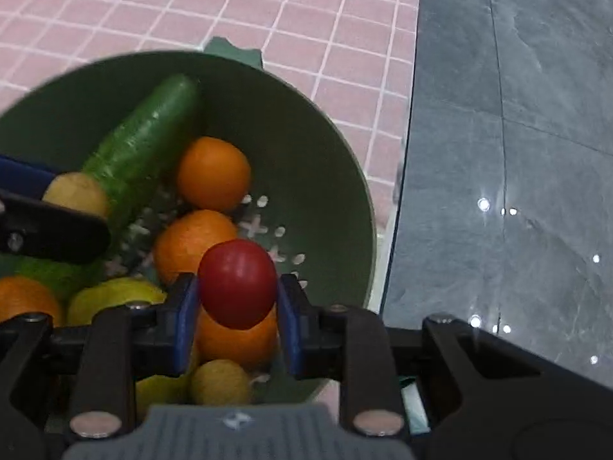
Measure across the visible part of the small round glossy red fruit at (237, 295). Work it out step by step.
Actual span: about 2.8 cm
Edge pixels: (237, 239), (237, 329)
Apparent span = 329 - 239 = 90 px
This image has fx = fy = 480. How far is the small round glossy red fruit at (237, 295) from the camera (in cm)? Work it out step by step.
Depth = focal length * actual span / apparent span = 480 * 2.8 / 90 = 14.9 cm
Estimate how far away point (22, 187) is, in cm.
16.9
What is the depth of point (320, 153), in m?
0.227
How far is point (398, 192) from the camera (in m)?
0.292
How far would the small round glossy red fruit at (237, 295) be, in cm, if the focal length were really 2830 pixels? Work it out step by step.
Depth = focal length * actual span / apparent span = 2830 * 2.8 / 90 = 88.0 cm
